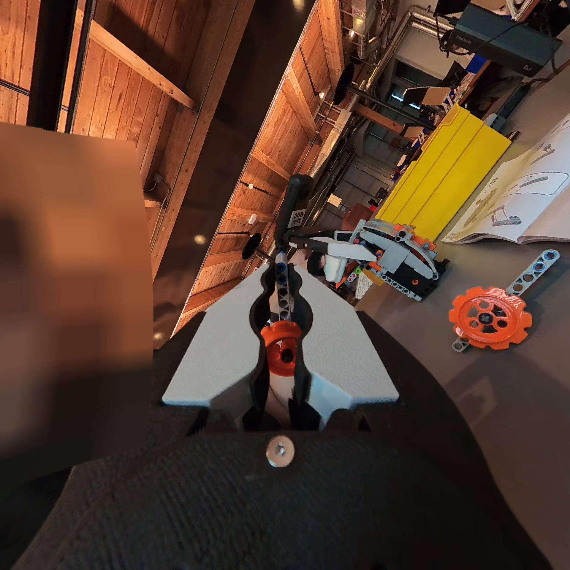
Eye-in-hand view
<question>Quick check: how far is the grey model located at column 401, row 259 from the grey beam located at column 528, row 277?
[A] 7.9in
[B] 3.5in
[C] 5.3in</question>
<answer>C</answer>
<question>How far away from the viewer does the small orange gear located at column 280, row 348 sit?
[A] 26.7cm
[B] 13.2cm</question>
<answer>B</answer>
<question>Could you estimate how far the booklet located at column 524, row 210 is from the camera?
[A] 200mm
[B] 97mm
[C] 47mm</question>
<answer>A</answer>
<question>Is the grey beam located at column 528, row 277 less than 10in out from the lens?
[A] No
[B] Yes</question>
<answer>B</answer>
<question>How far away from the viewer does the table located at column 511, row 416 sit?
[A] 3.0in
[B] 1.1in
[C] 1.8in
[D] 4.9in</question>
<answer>D</answer>
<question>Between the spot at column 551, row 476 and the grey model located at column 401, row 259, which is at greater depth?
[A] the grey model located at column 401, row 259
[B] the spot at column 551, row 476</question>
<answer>A</answer>
